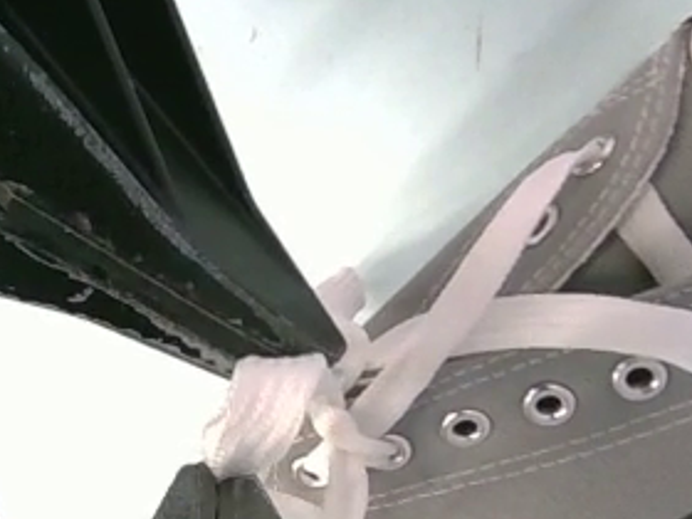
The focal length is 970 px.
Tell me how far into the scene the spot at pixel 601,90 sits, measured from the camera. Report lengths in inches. 9.9 in
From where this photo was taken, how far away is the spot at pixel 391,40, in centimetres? 29.3 cm
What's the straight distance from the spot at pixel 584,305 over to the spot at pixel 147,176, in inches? 3.3 in
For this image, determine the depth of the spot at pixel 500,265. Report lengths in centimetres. 18.3 cm
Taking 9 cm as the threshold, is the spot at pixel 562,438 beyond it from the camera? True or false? true
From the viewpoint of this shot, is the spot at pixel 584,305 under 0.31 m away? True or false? true
